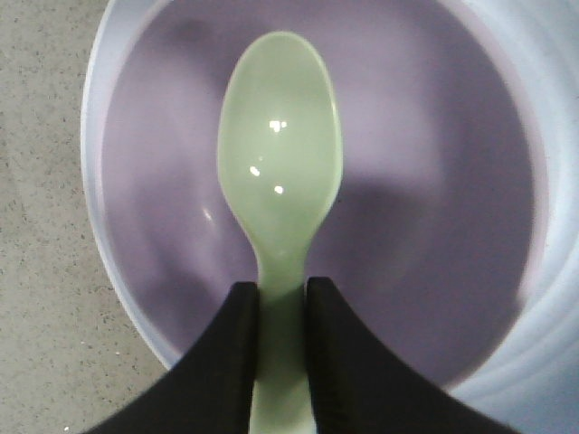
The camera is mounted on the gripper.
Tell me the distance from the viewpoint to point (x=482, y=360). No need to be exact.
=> around 12 centimeters
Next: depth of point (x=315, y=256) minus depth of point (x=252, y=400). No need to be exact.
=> around 7 centimeters
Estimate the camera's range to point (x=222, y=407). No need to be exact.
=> around 6 centimeters
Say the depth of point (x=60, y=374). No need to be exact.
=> around 29 centimeters
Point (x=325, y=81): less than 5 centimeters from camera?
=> no
